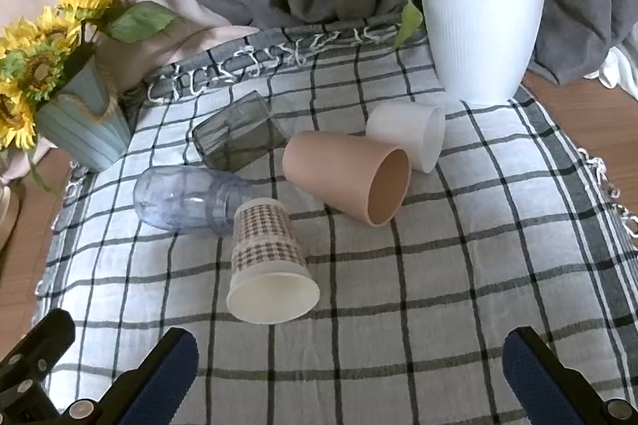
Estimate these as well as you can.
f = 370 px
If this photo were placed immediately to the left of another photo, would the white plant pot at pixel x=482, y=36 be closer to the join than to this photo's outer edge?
yes
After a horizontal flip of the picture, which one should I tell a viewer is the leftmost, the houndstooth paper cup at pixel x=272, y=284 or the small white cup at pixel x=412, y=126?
the small white cup
